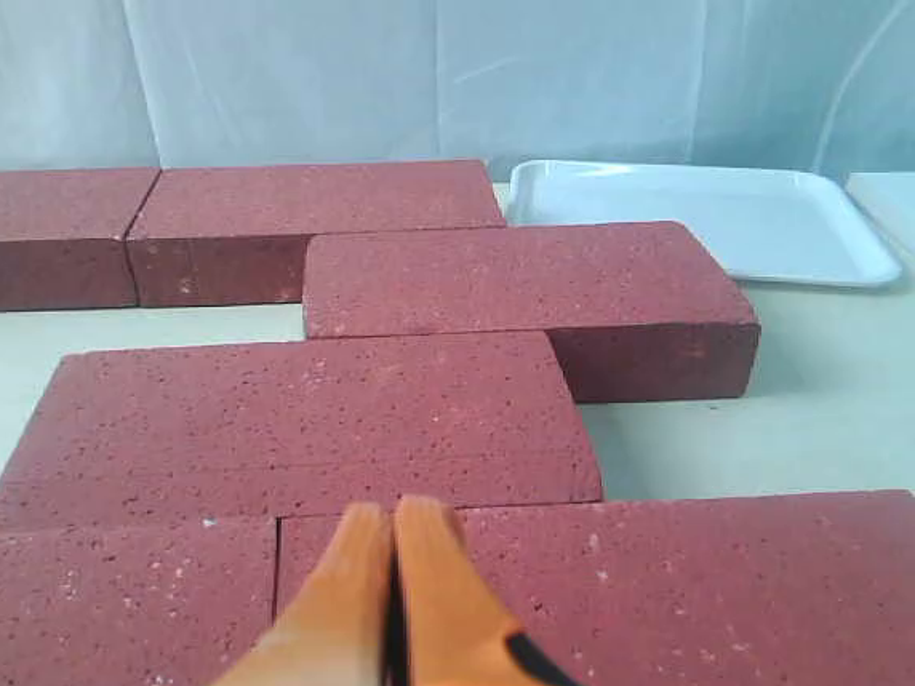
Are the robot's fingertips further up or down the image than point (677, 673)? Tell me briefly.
In the image, the robot's fingertips appear further up.
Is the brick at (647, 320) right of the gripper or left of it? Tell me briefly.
From what I can see, right.
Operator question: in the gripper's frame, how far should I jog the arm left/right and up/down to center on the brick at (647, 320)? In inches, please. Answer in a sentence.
Shift 5 in right and 2 in down.
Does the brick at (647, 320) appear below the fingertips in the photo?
No.
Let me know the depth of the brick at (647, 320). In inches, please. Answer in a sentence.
I'd say 16 in.
